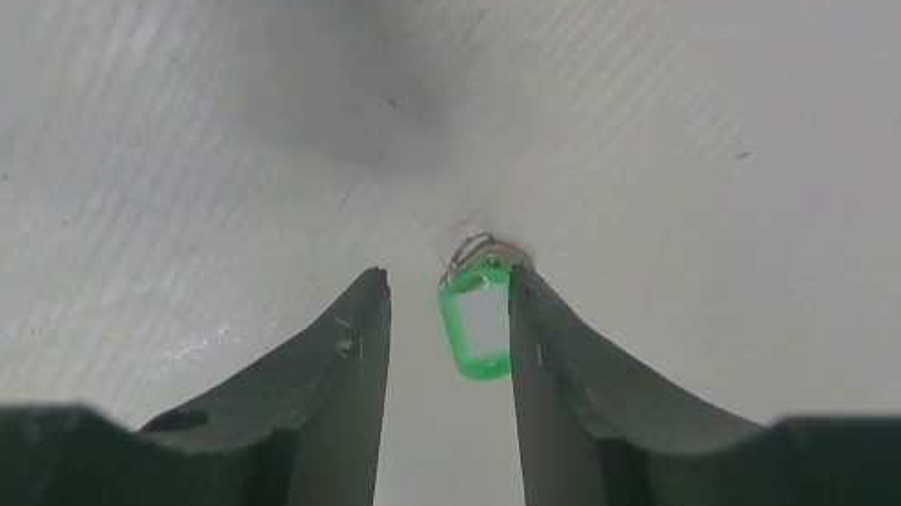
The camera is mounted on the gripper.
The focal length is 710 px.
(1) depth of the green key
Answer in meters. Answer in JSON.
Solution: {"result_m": 0.215}
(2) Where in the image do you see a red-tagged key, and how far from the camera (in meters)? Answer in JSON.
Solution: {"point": null, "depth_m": null}
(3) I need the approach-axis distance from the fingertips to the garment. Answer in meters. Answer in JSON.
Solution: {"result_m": null}
